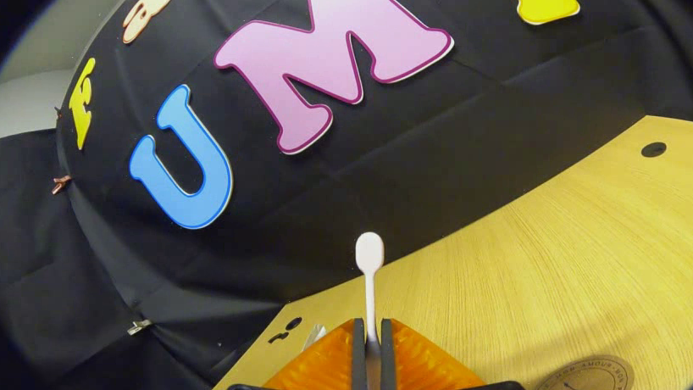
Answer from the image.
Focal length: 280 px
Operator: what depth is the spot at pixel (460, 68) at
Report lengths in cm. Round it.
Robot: 39 cm.
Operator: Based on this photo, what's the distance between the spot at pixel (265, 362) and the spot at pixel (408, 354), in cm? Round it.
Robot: 60 cm.
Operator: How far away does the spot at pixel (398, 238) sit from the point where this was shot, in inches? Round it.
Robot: 22 in.
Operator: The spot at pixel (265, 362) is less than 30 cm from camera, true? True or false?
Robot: False.
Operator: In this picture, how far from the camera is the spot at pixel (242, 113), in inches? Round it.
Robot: 19 in.
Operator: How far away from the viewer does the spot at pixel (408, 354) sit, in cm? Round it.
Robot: 10 cm.
